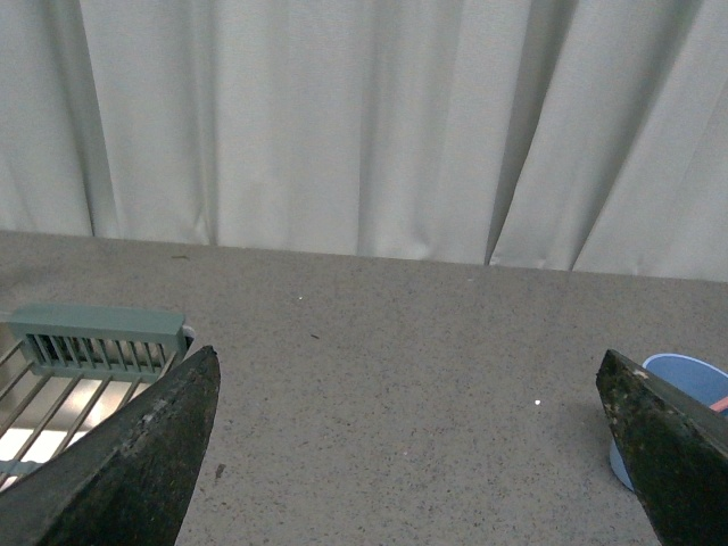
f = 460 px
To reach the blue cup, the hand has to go right.
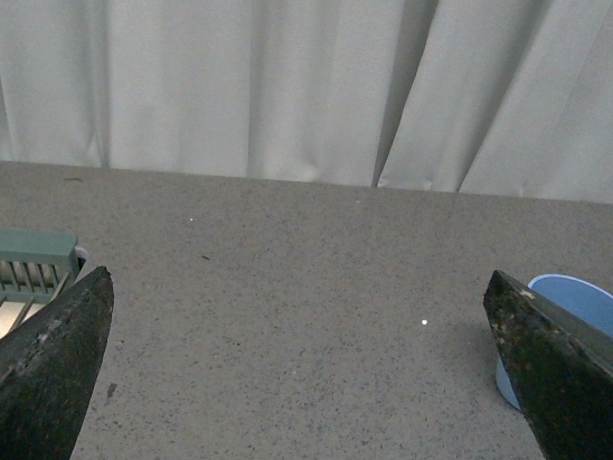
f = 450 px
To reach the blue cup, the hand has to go right.
